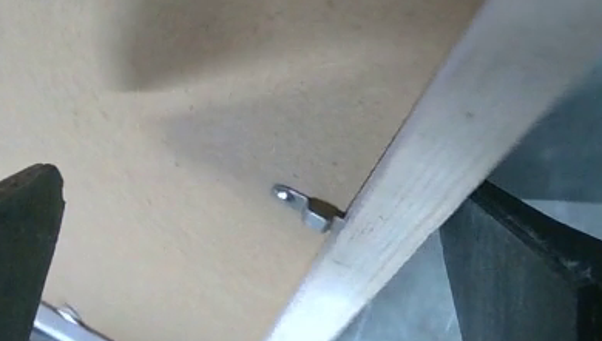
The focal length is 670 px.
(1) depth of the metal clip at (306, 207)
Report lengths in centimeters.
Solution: 16.4 centimeters
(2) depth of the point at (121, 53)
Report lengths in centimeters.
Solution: 14.7 centimeters
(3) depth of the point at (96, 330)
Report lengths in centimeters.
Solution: 33.0 centimeters
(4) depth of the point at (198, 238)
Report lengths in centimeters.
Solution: 20.3 centimeters
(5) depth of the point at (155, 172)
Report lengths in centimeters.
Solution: 18.2 centimeters
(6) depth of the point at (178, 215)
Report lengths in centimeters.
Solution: 19.7 centimeters
